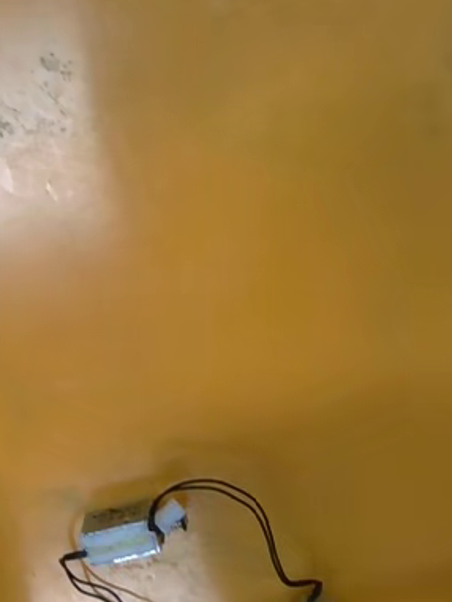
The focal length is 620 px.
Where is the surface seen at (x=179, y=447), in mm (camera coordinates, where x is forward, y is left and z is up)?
(169, 13, -41)

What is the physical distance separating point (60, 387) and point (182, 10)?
97 millimetres

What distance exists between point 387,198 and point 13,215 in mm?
91

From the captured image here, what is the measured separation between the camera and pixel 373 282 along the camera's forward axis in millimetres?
160

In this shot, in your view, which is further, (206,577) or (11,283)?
(206,577)

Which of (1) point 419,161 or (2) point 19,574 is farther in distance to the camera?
(2) point 19,574

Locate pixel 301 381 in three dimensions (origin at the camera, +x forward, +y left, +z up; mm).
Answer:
(165, -19, -22)

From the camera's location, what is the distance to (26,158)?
0.15m

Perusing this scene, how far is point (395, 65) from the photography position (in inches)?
5.86

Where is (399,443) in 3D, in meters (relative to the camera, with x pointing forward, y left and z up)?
(0.170, -0.047, -0.039)

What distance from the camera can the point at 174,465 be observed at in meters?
0.17

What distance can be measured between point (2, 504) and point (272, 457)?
0.08m

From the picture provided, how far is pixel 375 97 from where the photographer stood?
0.492 ft

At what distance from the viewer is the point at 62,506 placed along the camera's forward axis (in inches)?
6.77

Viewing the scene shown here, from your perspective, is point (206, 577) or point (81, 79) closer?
point (81, 79)

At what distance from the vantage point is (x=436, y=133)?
152mm

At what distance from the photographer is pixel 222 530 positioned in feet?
0.57

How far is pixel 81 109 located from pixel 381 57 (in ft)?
0.23

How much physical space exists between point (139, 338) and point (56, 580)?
0.08 m

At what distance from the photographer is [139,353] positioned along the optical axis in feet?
0.53
